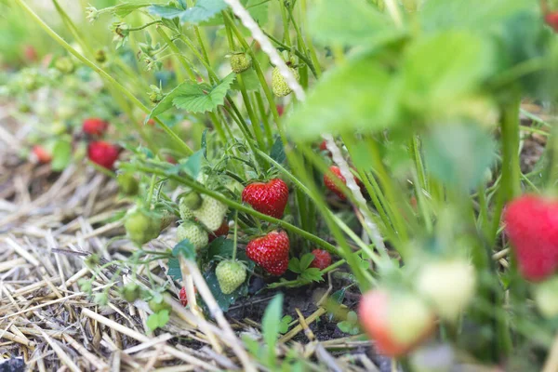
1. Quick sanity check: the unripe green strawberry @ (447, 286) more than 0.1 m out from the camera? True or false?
True.
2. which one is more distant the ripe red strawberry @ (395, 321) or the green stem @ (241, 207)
The green stem.
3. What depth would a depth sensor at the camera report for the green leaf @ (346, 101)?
About 0.366 m.
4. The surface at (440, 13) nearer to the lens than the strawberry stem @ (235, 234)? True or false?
True.
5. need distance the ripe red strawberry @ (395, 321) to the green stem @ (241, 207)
About 0.162 m.
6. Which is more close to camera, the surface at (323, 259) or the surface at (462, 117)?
The surface at (462, 117).
